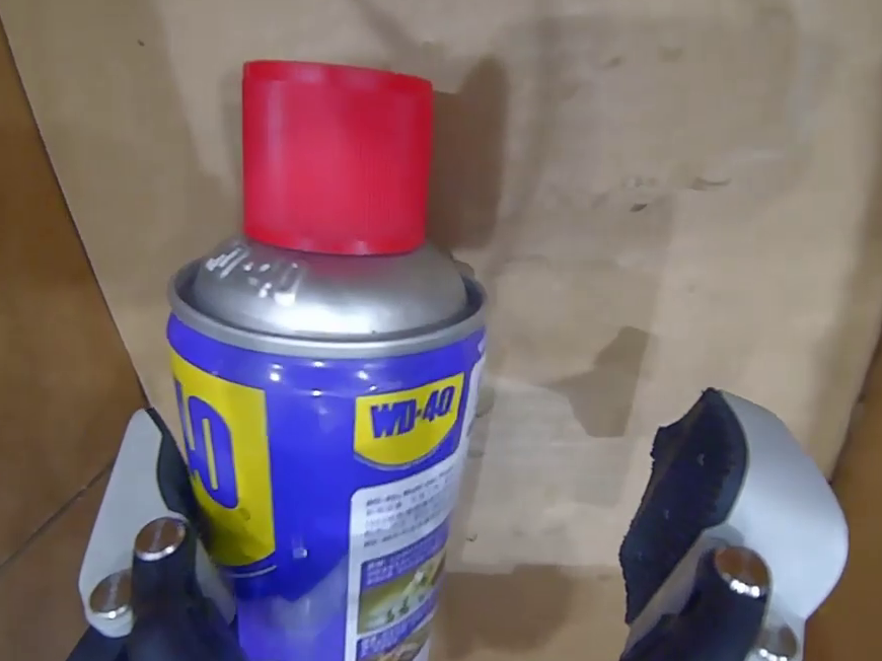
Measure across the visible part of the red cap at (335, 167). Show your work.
Physical size ≈ 2.7 cm
Endpoints: (333, 253), (338, 65)
Apparent size = √((338 - 333)² + (253 - 65)²) = 188 px
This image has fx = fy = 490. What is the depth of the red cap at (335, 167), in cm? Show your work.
Distance = focal length · physical size / apparent size = 490 · 2.7 / 188 = 7.0 cm
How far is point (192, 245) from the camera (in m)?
0.133
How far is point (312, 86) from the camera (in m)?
0.068
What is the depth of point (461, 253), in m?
0.123
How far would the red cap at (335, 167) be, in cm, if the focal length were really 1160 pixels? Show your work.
Distance = focal length · physical size / apparent size = 1160 · 2.7 / 188 = 16.7 cm
